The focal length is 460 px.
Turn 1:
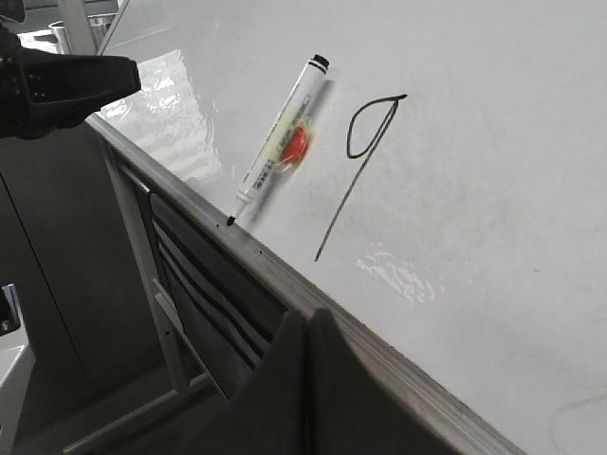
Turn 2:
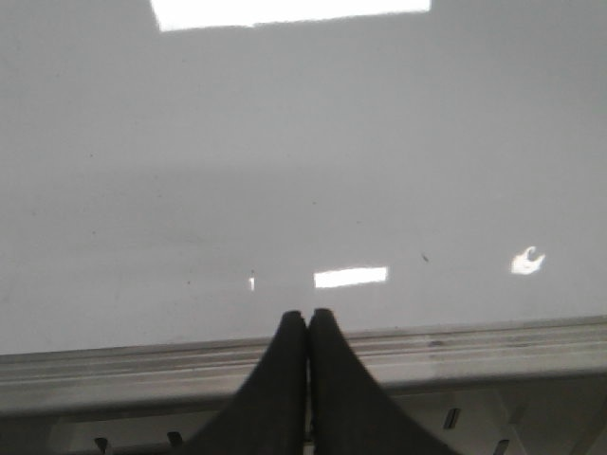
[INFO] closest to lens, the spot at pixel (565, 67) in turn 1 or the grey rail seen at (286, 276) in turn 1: the spot at pixel (565, 67) in turn 1
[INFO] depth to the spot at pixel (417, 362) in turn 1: 9.0 inches
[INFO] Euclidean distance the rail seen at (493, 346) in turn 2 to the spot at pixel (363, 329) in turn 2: 1.9 inches
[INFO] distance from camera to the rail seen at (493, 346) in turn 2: 6.6 inches
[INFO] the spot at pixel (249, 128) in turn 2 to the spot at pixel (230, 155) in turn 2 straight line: 0.5 inches
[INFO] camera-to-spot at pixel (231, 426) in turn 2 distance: 2.7 inches
